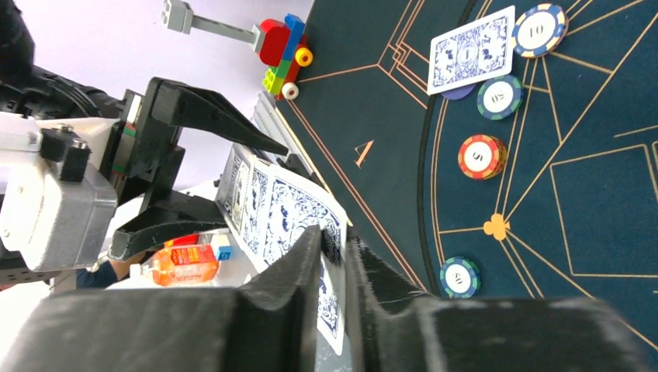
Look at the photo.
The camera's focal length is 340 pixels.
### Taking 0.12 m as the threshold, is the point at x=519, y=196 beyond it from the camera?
yes

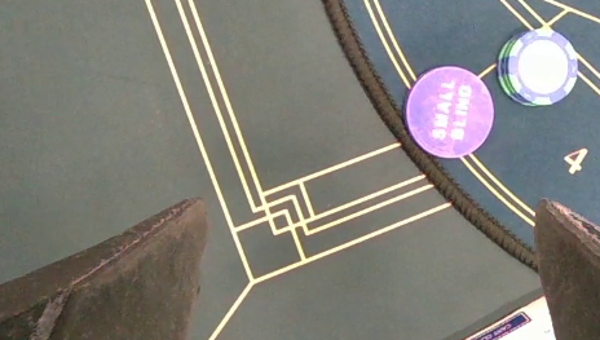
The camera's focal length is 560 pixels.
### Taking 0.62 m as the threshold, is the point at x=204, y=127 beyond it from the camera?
no

